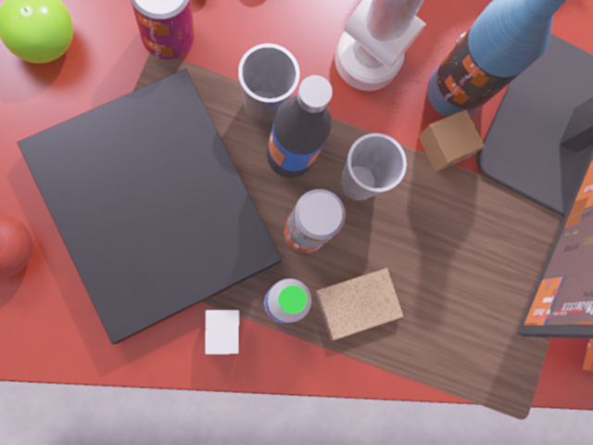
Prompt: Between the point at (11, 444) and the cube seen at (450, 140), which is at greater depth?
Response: the point at (11, 444)

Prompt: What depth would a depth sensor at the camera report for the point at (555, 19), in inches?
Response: approximately 36.1 in

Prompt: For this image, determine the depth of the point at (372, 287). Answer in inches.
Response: approximately 31.9 in

